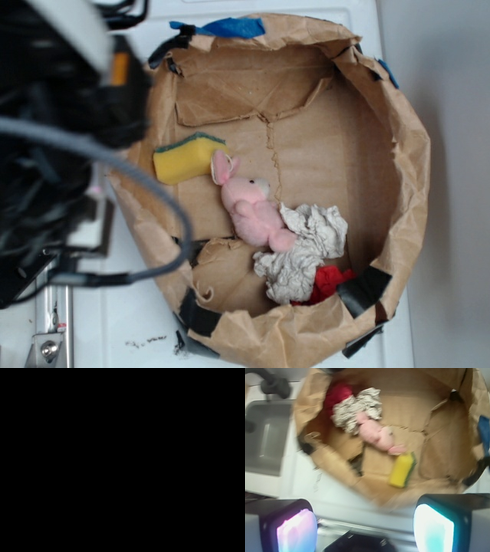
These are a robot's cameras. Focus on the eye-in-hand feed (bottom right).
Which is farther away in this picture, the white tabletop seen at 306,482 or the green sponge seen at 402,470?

I'd go with the white tabletop.

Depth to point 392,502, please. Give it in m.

0.129 m or so.

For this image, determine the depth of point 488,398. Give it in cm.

Point 488,398 sits about 14.8 cm away.

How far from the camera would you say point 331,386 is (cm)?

The camera is 22.5 cm from point 331,386.

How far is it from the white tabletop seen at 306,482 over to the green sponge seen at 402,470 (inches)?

Around 7.5 in.

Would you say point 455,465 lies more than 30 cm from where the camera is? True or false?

False.

